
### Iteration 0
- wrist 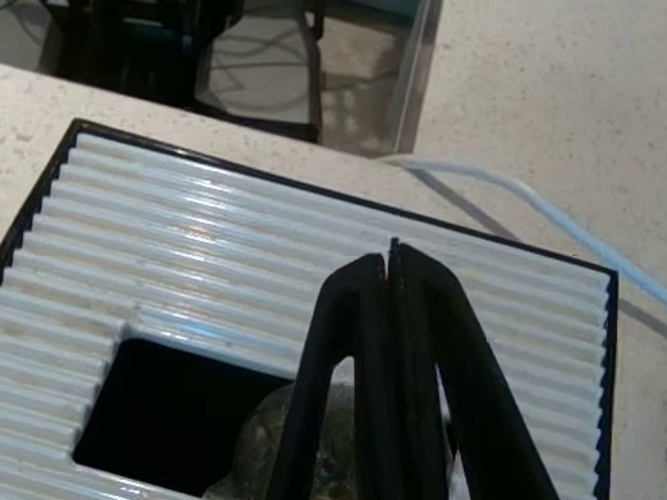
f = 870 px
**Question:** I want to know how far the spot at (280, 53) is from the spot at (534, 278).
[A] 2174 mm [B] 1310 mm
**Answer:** B

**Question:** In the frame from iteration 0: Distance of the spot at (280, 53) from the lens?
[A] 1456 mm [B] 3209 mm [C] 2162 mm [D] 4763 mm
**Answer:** A


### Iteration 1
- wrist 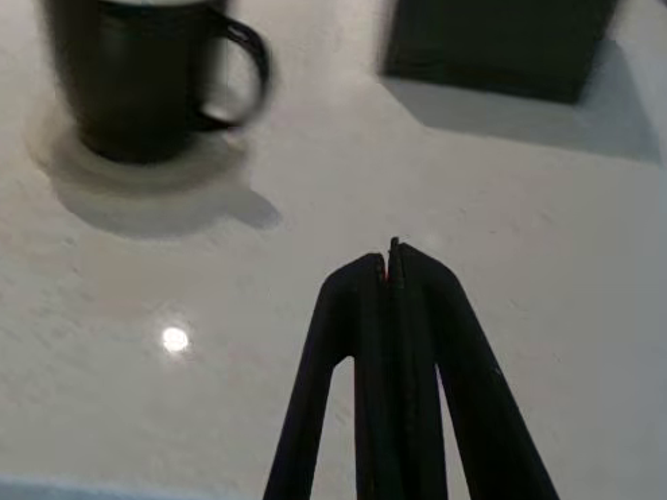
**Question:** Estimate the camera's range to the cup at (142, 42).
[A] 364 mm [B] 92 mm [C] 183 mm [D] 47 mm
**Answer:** A

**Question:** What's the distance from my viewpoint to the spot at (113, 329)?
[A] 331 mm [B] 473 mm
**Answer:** A

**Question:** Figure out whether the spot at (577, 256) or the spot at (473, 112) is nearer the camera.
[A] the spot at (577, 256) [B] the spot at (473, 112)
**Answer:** A

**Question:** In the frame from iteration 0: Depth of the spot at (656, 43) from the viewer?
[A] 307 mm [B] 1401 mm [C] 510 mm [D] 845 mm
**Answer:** C

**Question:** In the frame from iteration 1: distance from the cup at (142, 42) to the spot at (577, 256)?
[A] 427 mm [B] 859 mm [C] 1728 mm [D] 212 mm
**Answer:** D

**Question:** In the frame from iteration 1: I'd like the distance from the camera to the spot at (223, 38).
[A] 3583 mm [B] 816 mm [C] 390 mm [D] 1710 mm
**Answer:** C

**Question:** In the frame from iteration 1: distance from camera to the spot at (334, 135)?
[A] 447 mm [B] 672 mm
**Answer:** A

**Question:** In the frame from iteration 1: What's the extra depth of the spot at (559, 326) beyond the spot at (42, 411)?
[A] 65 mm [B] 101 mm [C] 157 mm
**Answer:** A

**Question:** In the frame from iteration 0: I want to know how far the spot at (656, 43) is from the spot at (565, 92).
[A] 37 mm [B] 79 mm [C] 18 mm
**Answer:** B

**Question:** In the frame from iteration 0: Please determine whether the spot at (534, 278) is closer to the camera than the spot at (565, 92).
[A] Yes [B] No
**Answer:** A

